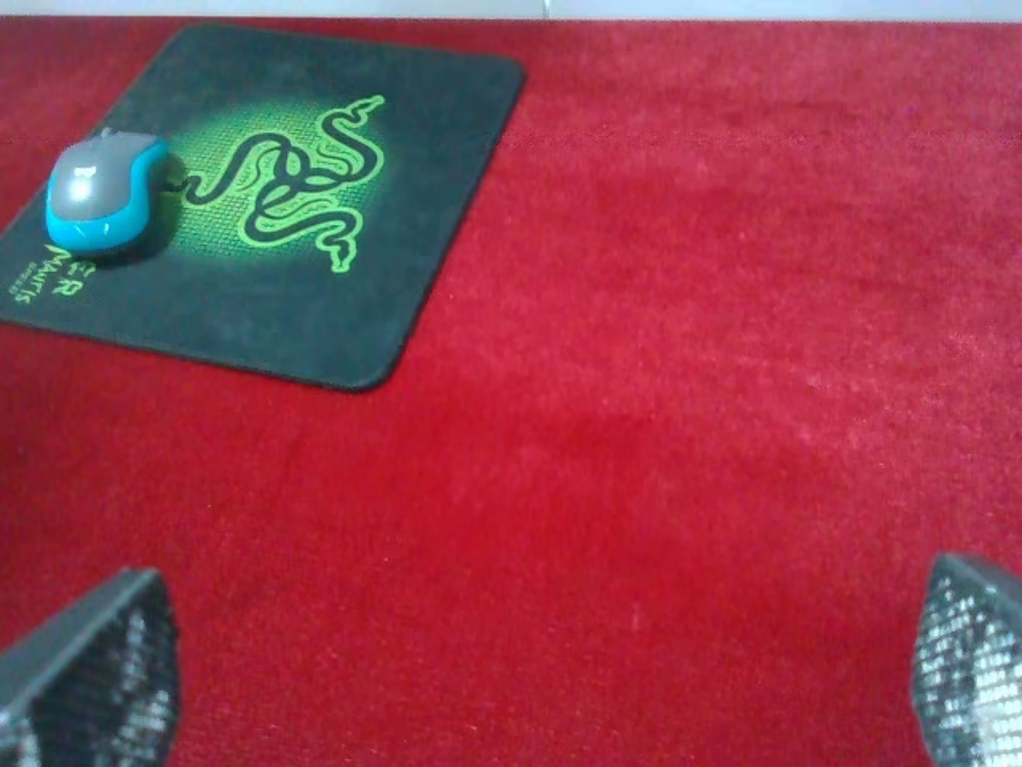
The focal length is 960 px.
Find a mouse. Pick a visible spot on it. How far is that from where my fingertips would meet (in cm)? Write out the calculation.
Where the fingertips would meet: pixel (545, 636), depth ≈ 12.0 cm
Mouse: pixel (101, 184), depth ≈ 46.3 cm
Forward = object depth - fingertip depth = 46.3 - 12.0 = 34.3 cm
Right of the fingertips ≈ -19.8 cm
Down from the fingertips ≈ -12.8 cm
Total distance = sqrt(forward^2 + right^2 + down^2) = sqrt(34.3^2 + (-19.8)^2 + (-12.8)^2) = 41.6 cm
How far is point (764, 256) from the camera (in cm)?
45.1
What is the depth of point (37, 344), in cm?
45.3
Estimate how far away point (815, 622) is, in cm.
33.9
